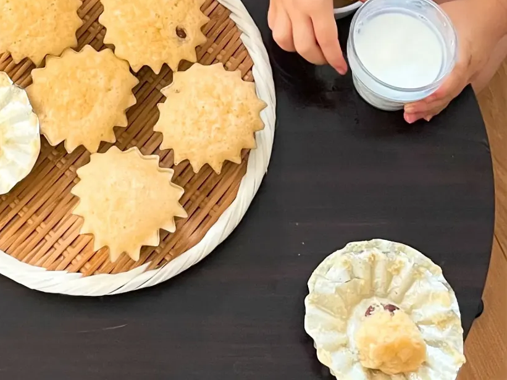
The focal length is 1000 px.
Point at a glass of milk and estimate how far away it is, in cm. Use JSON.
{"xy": [400, 49], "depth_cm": 66.4}
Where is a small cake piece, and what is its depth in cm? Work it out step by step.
Pixel: (126, 201)
Edges: (91, 156), (159, 244)
Size in pixels = sqrt((159 - 91)^2 + (244 - 156)^2) = 111 px
Real size: about 7.2 cm
Depth = focal length * real size / size in pixels = 1000 * 7.2 / 111 = 64.9 cm
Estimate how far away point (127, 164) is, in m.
0.655
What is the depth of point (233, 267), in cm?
65.8
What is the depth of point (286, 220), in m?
0.669
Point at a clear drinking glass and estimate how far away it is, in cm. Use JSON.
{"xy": [412, 9], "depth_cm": 67.5}
